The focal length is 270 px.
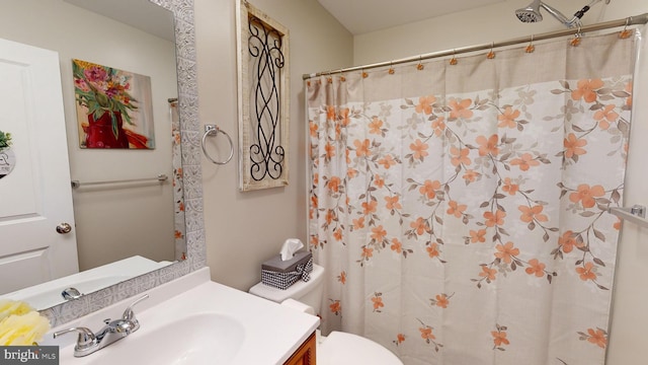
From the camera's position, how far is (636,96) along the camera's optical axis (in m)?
1.05

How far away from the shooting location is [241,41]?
1.21 m

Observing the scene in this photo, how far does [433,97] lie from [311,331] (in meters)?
1.21

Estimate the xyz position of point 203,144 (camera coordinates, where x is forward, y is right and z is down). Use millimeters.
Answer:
(1083, -493, -155)

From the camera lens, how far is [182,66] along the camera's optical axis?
3.31 ft

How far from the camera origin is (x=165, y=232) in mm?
1015

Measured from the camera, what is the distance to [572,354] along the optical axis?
1.23 m

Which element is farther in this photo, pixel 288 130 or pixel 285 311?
pixel 288 130

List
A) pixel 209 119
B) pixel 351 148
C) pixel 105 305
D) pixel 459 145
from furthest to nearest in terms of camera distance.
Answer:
pixel 351 148 → pixel 459 145 → pixel 209 119 → pixel 105 305

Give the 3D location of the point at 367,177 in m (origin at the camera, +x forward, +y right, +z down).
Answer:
(1.57, 0.25, -0.03)

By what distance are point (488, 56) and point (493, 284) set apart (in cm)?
111

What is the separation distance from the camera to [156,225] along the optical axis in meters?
0.99

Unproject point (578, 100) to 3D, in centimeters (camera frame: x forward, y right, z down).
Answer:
(113, 108, -35)

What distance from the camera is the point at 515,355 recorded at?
1.32 metres

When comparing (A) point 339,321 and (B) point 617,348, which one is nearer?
(B) point 617,348

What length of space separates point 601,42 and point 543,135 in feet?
1.34

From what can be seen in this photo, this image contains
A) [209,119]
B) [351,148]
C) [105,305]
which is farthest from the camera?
[351,148]

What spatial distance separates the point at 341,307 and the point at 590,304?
4.08 feet

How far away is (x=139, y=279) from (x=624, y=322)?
1.92 meters

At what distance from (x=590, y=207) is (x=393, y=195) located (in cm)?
84

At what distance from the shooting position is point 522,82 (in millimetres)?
1196

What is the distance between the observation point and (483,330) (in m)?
1.38
